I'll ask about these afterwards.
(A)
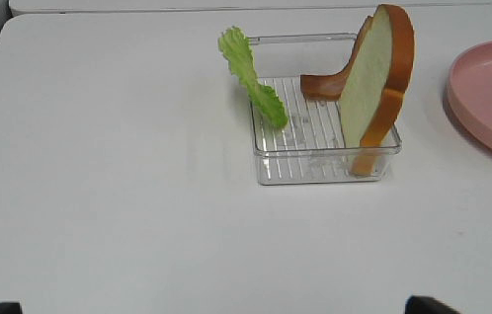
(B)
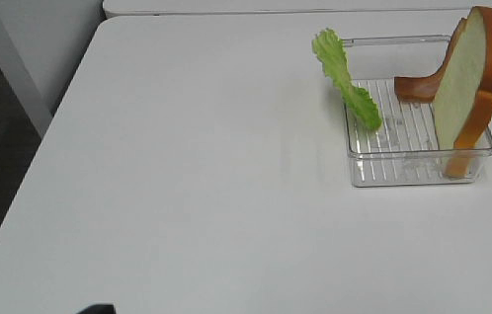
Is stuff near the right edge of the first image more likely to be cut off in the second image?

yes

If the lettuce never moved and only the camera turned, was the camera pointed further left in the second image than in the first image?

yes

